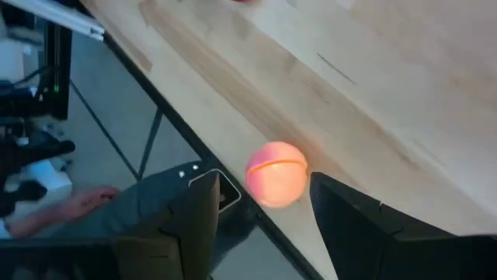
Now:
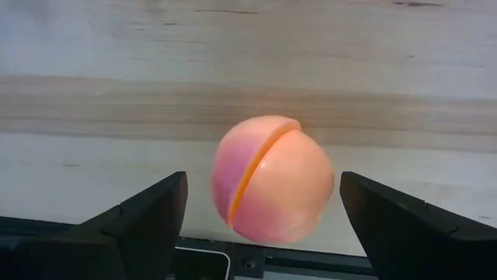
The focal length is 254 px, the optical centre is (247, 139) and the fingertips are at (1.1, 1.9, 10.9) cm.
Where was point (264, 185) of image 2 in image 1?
[267, 175]
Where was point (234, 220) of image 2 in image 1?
[247, 177]
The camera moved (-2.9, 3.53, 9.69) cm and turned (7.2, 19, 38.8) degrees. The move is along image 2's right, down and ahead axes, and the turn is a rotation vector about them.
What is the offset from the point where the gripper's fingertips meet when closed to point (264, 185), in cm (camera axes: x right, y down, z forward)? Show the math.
Match in image 1: (267, 175)
Lens distortion: small
Without the rotation = (267, 175) rotated by (-7.2, -19, -38.8) degrees = (217, 214)
Disparity in x = 217 − 264 = -47 px
Pixels from centre = 217 − 247 = -30 px
Depth = (focal length × move right − pixels from centre × move ahead) ÷ disparity = (254 × (-2.9) − (-30) × 9.69) ÷ (-47) = (-736.6 − (-290.7)) ÷ (-47) = -445.9 ÷ (-47) = 9.5 cm
Right of the camera = (x − centre x) × depth ÷ focal length = (264 − 247) × 9.5 ÷ 254 = 0.6 cm
Down from the camera = (y − centre y) × depth ÷ focal length = (185 − 139) × 9.5 ÷ 254 = 1.7 cm
Offset = (right, down, depth) − fingertips = (0.6, 1.7, 9.5) − (1.1, 1.9, 10.9) = (-0.5, -0.2, -1.4) cm
Would closing now pinch that exact spot? yes
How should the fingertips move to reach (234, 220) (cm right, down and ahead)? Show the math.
Match in image 1: (247, 177)
Lens distortion: small
Without the rotation = (247, 177) rotated by (-7.2, -19, -38.8) degrees = (202, 230)
Disparity in x = 202 − 234 = -32 px
Pixels from centre = 202 − 247 = -45 px
Depth = (focal length × move right − pixels from centre × move ahead) ÷ disparity = (254 × (-2.9) − (-45) × 9.69) ÷ (-32) = (-736.6 − (-436.05)) ÷ (-32) = -300.55 ÷ (-32) = 9.4 cm
Right of the camera = (x − centre x) × depth ÷ focal length = (234 − 247) × 9.4 ÷ 254 = -0.5 cm
Down from the camera = (y − centre y) × depth ÷ focal length = (220 − 139) × 9.4 ÷ 254 = 3.0 cm
Offset = (right, down, depth) − fingertips = (-0.5, 3.0, 9.4) − (1.1, 1.9, 10.9) = (-1.6, 1.1, -1.5) cm
Would closing now pinch that exact spot? yes
